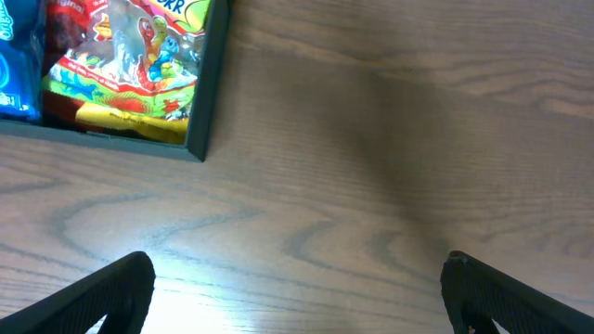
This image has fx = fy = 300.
Prompt: Which direction, left or right, aligns the end effector with the Oreo packet? Reply in plain English.
Response: The answer is left.

Prompt: How much more must the gripper move forward for its fingers to be level with the Oreo packet? Reply in plain English.
Response: Around 170 mm to go.

Prompt: Using the camera on my hand, how far up or down is the Oreo packet from where I point? Reply in plain English.
Response: Estimate: 52 mm up.

